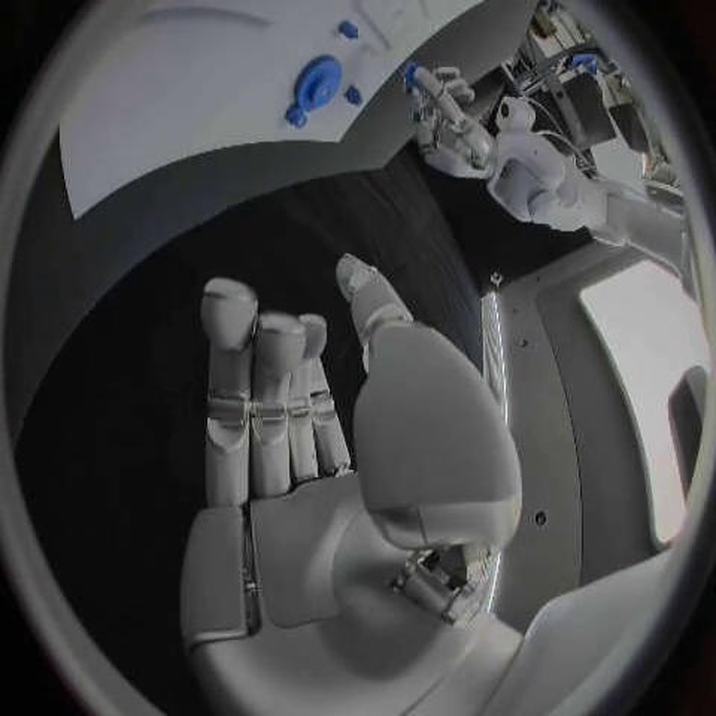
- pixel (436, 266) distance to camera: 158.1 cm
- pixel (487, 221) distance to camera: 200.0 cm
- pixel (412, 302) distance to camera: 119.4 cm
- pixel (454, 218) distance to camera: 220.3 cm
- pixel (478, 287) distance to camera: 252.5 cm
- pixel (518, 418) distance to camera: 131.6 cm
